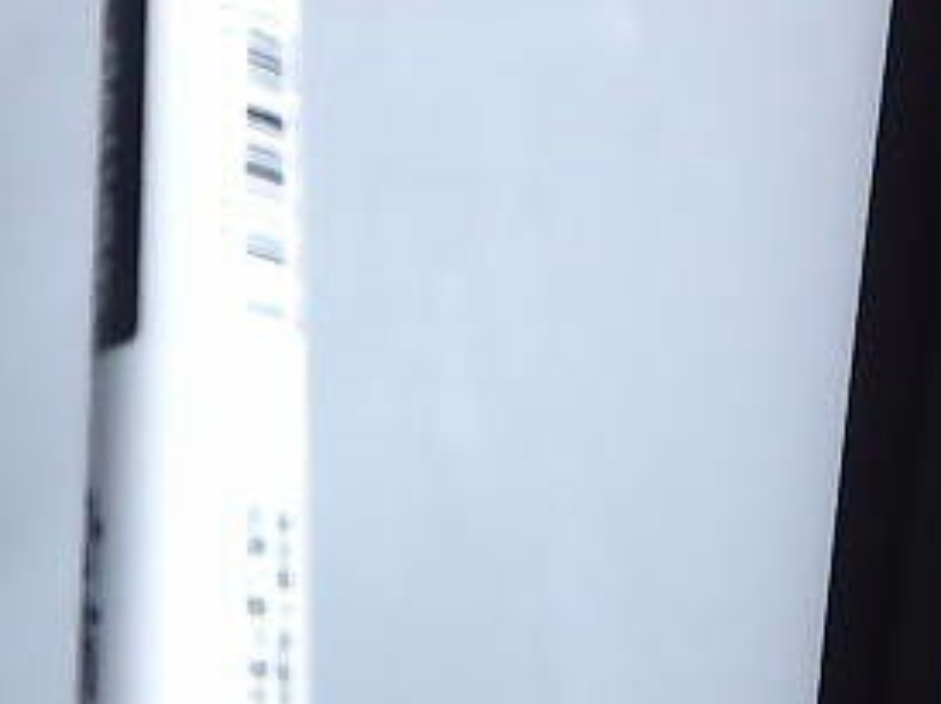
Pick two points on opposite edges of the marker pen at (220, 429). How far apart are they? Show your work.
Actual size ≈ 1.5 cm
Opposite edges: (95, 424), (311, 433)
Size in pixels = √((311 − 95)² + (433 − 424)²) = 216 px
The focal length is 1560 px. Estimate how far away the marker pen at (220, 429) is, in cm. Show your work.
Depth = focal length × actual size ÷ size in pixels = 1560 × 1.5 ÷ 216 = 10.8 cm
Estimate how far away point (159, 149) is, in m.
0.111
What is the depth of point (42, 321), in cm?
43.3
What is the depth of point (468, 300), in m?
0.416
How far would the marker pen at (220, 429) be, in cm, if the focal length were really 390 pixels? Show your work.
Depth = focal length × actual size ÷ size in pixels = 390 × 1.5 ÷ 216 = 2.7 cm
